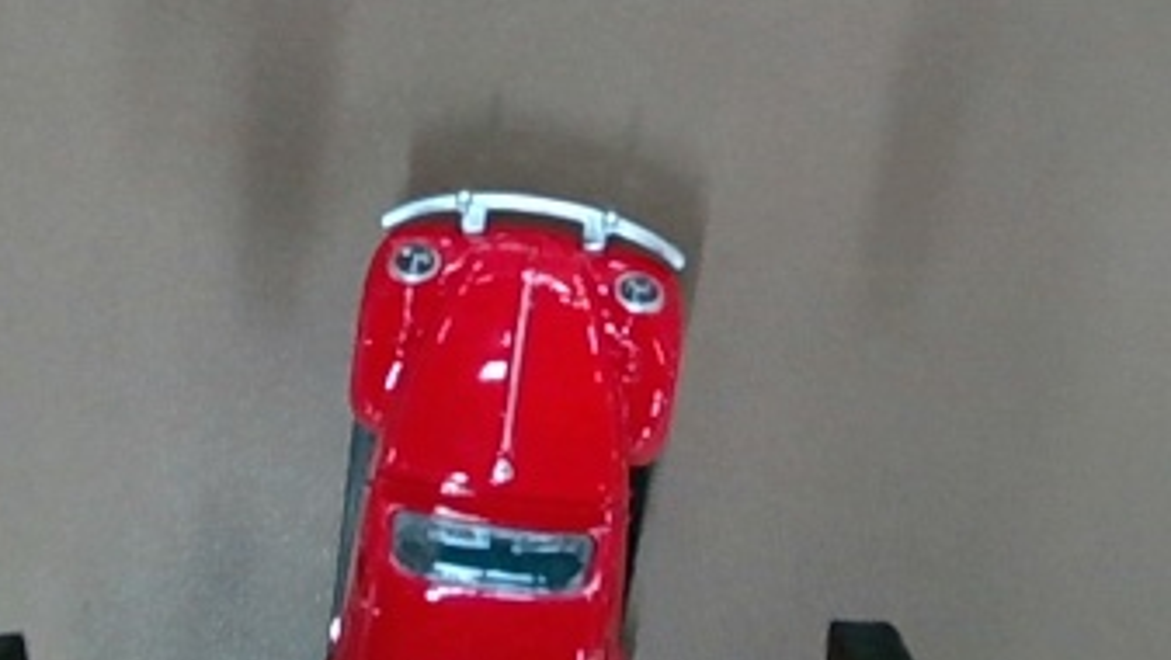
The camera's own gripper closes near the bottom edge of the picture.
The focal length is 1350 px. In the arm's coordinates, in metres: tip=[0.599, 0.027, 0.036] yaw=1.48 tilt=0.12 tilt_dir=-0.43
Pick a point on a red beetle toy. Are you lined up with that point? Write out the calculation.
Red beetle toy: at (488, 567)
Going straight down, the gripper lands at: (448, 594)
Offset right in the picture ≈ 0.005 m
Offset up in the picture ≈ 0.003 m
Picture right, in the arm's axes = (cos(yaw), sin(yaw)) = (cos(1.48), sin(1.48)) = (0.091, 0.996)
Picture up, in the arm's axes = (-sin(yaw), cos(yaw)) = (-0.996, 0.091)
Move = offset right × picture right + offset up × picture up = 0.005 × (0.091, 0.996) + 0.003 × (-0.996, 0.091) = (-0.003, 0.005) m
Target = tip + move = (0.599, 0.027) + (-0.003, 0.005) = (0.596, 0.032) m
Length of the move = √((-0.003)² + 0.005²) = 0.006 m
Lined up (within 0.02 m)? 0.006 < 0.02, so yes
